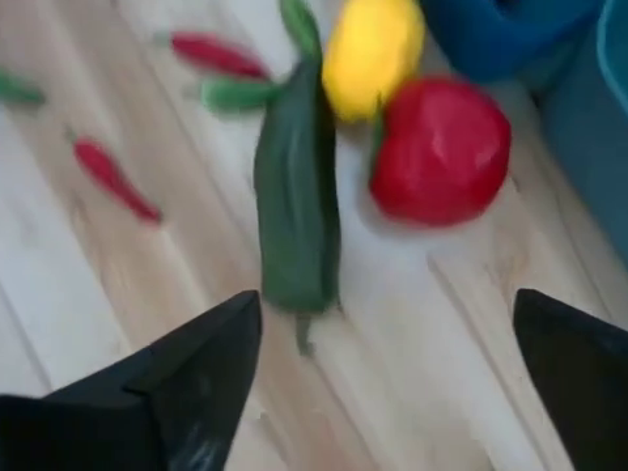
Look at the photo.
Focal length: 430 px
In this image, which is closer: the red round fruit located at (438,147) or the spot at (547,101)?
1) the red round fruit located at (438,147)
2) the spot at (547,101)
Answer: 1
Depth to the long dark green pepper located at (295,196), please.
1) 12 cm
2) 20 cm
3) 33 cm
4) 7 cm
Answer: 2
Compute the depth of the spot at (185,251) in camera coordinates.
1) 38 cm
2) 23 cm
Answer: 2
Straight-line distance, the red round fruit located at (438,147) to the long dark green pepper located at (295,196)?
1) 7 cm
2) 4 cm
Answer: 1
how far the spot at (190,155) from the spot at (185,251)
I need it in centimeters. Roughly is fine.
Answer: 5 cm
